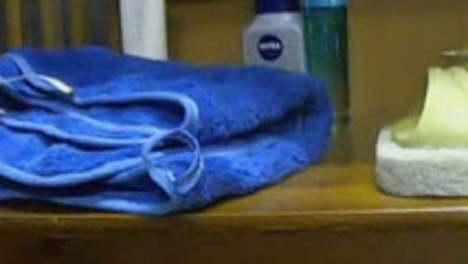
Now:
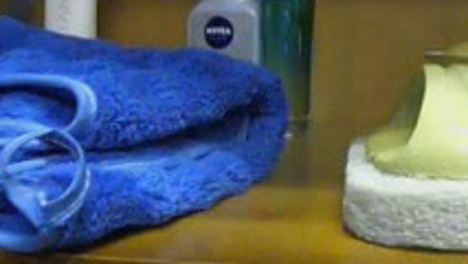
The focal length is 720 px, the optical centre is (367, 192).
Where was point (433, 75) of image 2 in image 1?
[434, 76]
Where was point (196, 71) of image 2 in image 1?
[261, 82]
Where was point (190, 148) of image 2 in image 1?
[262, 140]
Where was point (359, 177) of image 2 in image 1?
[386, 151]
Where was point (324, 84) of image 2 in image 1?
[360, 84]
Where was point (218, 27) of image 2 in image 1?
[269, 43]
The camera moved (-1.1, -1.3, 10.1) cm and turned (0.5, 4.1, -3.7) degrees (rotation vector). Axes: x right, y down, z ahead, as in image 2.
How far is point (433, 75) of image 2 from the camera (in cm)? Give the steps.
Same point in image 1: (434, 76)
Lens distortion: too large to triangulate
Depth ≈ 25.7 cm
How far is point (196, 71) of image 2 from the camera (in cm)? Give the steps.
Same point in image 1: (261, 82)
Lens distortion: too large to triangulate
Depth ≈ 29.9 cm
